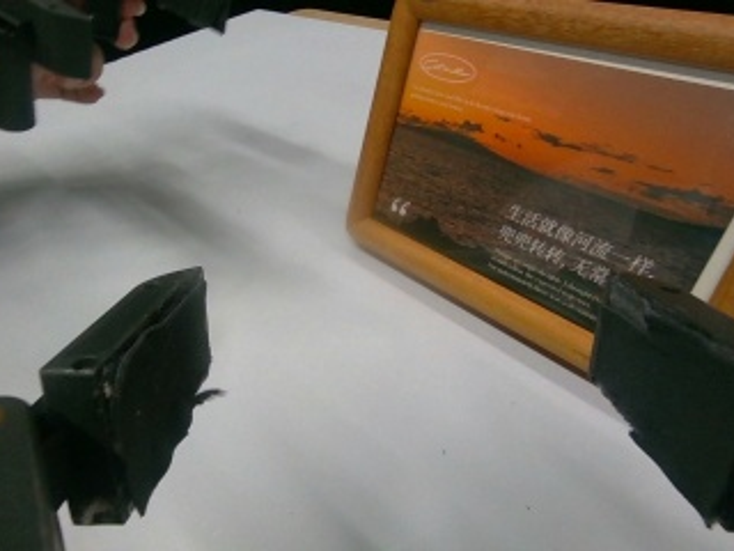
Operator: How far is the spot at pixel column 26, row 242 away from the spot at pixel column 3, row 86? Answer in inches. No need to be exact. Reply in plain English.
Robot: It's about 4 inches.
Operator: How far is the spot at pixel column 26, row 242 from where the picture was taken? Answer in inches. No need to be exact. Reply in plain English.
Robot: Roughly 12 inches.
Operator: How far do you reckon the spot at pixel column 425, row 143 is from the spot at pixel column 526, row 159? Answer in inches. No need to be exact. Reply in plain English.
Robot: About 2 inches apart.
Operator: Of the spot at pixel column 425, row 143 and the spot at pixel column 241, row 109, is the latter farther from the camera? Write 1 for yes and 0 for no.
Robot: 1
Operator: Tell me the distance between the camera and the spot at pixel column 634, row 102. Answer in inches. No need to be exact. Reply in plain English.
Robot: Roughly 7 inches.
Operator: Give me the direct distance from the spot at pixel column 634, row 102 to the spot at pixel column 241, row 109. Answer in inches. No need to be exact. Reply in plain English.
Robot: About 13 inches.
